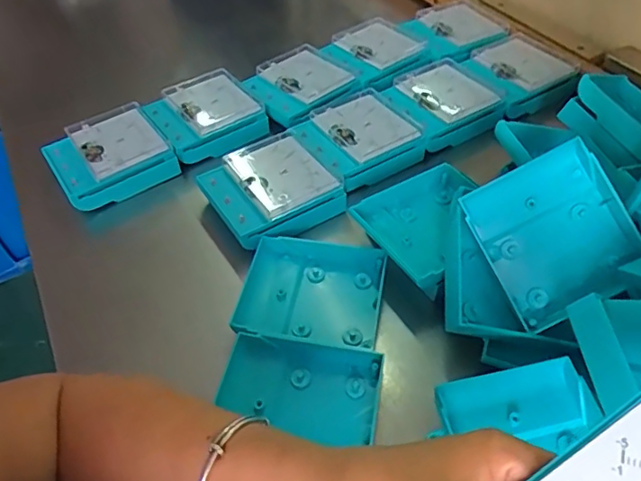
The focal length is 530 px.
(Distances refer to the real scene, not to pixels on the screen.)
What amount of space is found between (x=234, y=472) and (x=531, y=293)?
0.869 ft

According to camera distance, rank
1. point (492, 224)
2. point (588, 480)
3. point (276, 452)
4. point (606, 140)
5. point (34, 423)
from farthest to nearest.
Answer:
point (606, 140) > point (492, 224) > point (34, 423) > point (276, 452) > point (588, 480)

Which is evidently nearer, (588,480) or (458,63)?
(588,480)

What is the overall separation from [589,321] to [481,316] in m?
0.074

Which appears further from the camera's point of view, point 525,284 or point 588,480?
point 525,284

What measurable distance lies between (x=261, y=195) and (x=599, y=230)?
0.286 m

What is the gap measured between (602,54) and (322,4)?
702mm

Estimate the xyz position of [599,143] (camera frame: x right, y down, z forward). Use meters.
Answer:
(0.265, -0.092, 0.509)

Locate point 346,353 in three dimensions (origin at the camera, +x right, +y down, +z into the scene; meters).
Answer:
(0.020, 0.086, 0.406)

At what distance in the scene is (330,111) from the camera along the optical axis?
0.588 metres

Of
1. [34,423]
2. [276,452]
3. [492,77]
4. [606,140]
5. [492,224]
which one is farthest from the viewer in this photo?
[492,77]

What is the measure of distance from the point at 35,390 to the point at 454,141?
466 mm

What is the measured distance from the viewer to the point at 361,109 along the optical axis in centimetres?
58.7

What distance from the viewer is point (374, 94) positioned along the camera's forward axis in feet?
1.990

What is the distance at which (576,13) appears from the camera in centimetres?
69.8

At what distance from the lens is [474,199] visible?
0.403 meters

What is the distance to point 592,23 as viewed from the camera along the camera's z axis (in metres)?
0.679

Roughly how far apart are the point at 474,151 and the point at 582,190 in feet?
0.733

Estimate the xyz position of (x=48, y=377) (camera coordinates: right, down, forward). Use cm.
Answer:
(-17.0, 8.6, 32.9)

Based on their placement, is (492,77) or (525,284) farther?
(492,77)

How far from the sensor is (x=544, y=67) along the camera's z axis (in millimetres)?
624

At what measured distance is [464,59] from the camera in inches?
25.71

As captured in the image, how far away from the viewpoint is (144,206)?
1.857 ft
